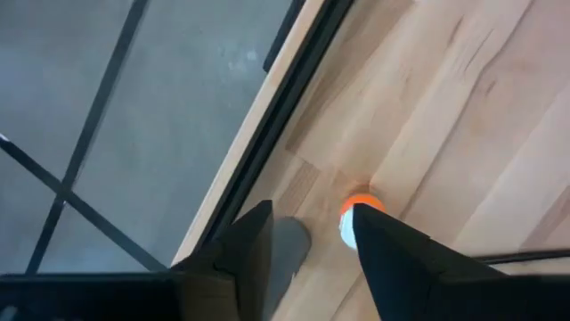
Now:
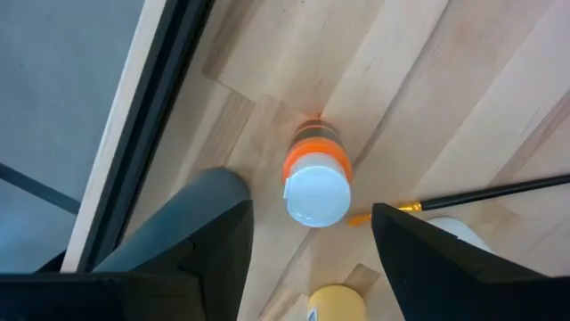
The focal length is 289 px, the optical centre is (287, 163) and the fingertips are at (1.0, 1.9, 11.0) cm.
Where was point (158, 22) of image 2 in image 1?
[263, 114]
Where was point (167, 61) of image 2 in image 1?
[266, 137]
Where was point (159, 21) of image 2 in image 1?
[264, 113]
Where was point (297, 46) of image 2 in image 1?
[354, 133]
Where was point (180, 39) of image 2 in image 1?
[276, 123]
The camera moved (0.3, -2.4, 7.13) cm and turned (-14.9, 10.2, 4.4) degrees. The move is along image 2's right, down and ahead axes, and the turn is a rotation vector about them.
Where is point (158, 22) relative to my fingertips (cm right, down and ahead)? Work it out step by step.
Match in image 1: (263, 114)
Lens distortion: small
Corrected for the turn = (263, 114) rotated by (14.9, -10.2, -4.4) degrees = (198, 32)
Parallax in x = 198 − 158 = 40 px
Pixels from centre = 198 − 287 = -89 px
Depth = (focal length × move right − pixels from centre × move ahead) / parallax = (289 × 0.3 − (-89) × 7.13) / 40 = (86.7 − (-634.57)) / 40 = 721.27 / 40 = 18.0 cm
Right of the camera = (x − centre x) × depth / focal length = (158 − 287) × 18.0 / 289 = -8.0 cm
Down from the camera = (y − centre y) × depth / focal length = (22 − 163) × 18.0 / 289 = -8.8 cm
From the fingertips = (right, down, depth) − fingertips = (-8.0, -8.8, 18.0) − (1.0, 1.9, 11.0) = (-9.0, -10.7, 7.0) cm
Between the fingers? no
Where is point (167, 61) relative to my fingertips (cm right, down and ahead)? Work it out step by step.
Match in image 1: (266, 137)
Lens distortion: small
Corrected for the turn = (266, 137) rotated by (14.9, -10.2, -4.4) degrees = (205, 59)
Parallax in x = 205 − 167 = 38 px
Pixels from centre = 205 − 287 = -82 px
Depth = (focal length × move right − pixels from centre × move ahead) / parallax = (289 × 0.3 − (-82) × 7.13) / 38 = (86.7 − (-584.66)) / 38 = 671.36 / 38 = 17.7 cm
Right of the camera = (x − centre x) × depth / focal length = (167 − 287) × 17.7 / 289 = -7.3 cm
Down from the camera = (y − centre y) × depth / focal length = (61 − 163) × 17.7 / 289 = -6.2 cm
From the fingertips = (right, down, depth) − fingertips = (-7.3, -6.2, 17.7) − (1.0, 1.9, 11.0) = (-8.3, -8.1, 6.7) cm
Between the fingers? no
